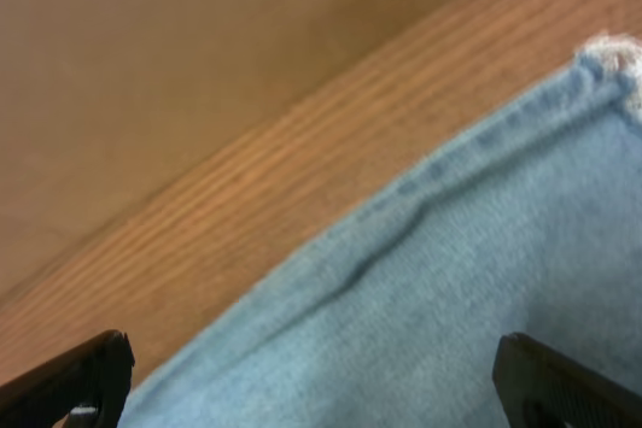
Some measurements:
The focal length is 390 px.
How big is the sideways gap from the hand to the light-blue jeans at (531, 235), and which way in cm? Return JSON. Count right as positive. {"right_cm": 9.1}
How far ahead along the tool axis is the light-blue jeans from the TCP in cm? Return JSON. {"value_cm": 7.2}
